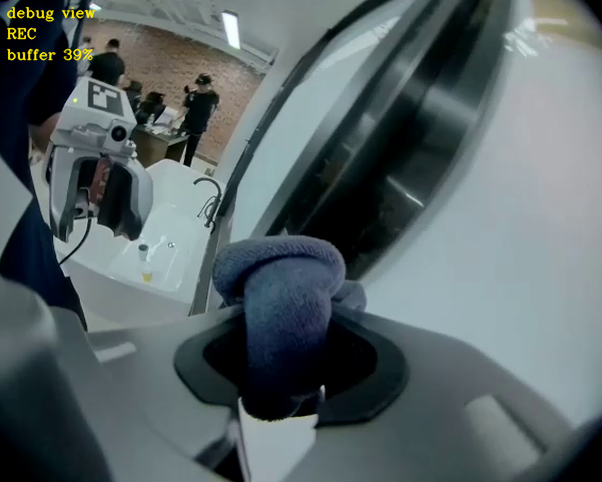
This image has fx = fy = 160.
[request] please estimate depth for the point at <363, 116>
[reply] Roughly 6.0 inches.
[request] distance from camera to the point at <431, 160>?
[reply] Roughly 4.5 inches.
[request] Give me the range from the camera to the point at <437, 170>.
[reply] Roughly 4.3 inches.
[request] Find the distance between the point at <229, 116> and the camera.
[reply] Roughly 101.0 inches.
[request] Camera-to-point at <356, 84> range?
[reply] Roughly 6.3 inches.
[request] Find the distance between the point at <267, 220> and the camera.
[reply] Roughly 10.2 inches.
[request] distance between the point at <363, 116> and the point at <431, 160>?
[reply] Roughly 3.8 inches.
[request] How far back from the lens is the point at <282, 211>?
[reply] Roughly 9.0 inches.
